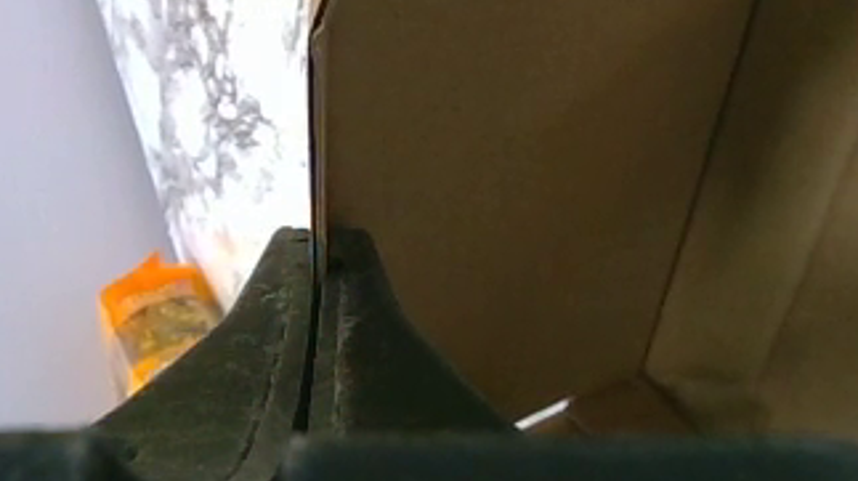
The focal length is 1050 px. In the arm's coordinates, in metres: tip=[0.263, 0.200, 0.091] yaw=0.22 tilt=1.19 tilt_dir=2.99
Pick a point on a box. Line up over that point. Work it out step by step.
Box: pixel (742, 128)
Spot straight below the gripper: (754, 139)
Gap right in the image ≈ -0.003 m
Gap up in the image ≈ 0.001 m
Image right, in the arm's axes = (cos(yaw), sin(yaw)) = (cos(0.22), sin(0.22)) = (0.976, 0.218)
Image up, in the arm's axes = (-sin(yaw), cos(yaw)) = (-0.218, 0.976)
Move = gap right × image right + gap up × image up = -0.003 × (0.976, 0.218) + 0.001 × (-0.218, 0.976) = (-0.003, 0.000) m
Target = tip + move = (0.263, 0.200) + (-0.003, 0.000) = (0.260, 0.200) m
Distance to move = √((-0.003)² + 0.000²) = 0.003 m
Lined up before the move (within 0.02 m)? 0.003 < 0.02, so yes
